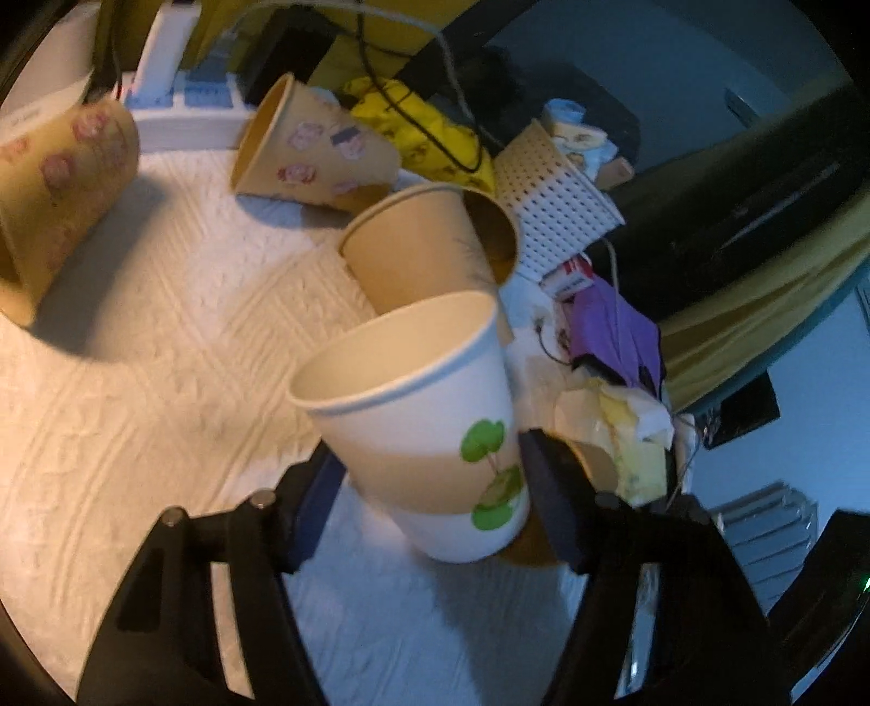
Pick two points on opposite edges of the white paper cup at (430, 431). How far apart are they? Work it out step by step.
True size ≈ 5.2 cm
Edges: (331, 448), (513, 418)
Size in pixels = √((513 - 331)² + (448 - 418)²) = 184 px
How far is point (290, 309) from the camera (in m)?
0.147
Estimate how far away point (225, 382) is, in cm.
11.3
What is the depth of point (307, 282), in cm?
15.9
